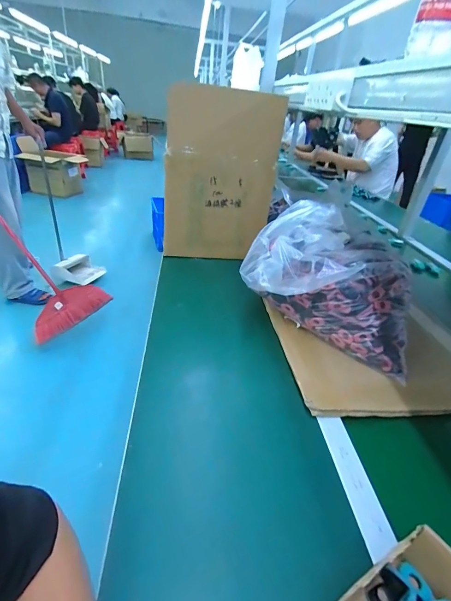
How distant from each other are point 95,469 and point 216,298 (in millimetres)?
831

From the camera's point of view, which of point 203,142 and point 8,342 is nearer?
point 203,142

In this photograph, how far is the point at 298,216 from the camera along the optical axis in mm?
637

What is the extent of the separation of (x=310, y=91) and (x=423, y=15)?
0.291 m

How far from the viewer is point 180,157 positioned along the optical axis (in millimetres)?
834

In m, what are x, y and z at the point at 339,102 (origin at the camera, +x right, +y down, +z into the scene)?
(0.198, -0.346, 0.546)

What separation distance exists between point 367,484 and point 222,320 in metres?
0.478

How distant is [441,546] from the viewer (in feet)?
1.039

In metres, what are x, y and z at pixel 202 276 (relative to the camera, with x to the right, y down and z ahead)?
(-0.067, -0.072, 0.927)

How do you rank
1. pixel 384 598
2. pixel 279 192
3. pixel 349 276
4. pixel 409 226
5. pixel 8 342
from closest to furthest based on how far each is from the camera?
1. pixel 384 598
2. pixel 349 276
3. pixel 279 192
4. pixel 409 226
5. pixel 8 342

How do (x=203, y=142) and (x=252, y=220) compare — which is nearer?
(x=203, y=142)

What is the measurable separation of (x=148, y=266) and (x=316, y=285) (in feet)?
6.447

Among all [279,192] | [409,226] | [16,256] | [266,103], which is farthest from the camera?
[16,256]

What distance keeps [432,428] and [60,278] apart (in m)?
2.258

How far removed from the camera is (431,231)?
5.421 feet

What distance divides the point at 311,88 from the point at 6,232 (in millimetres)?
1839

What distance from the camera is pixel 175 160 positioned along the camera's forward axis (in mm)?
835

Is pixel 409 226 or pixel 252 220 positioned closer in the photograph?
pixel 252 220

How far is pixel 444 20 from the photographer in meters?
0.375

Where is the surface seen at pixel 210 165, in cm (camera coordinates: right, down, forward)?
(-3.9, -36.7, 85.1)

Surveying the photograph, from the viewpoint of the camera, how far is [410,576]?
1.133 ft

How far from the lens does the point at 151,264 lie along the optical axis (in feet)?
7.956

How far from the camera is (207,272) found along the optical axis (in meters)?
0.937
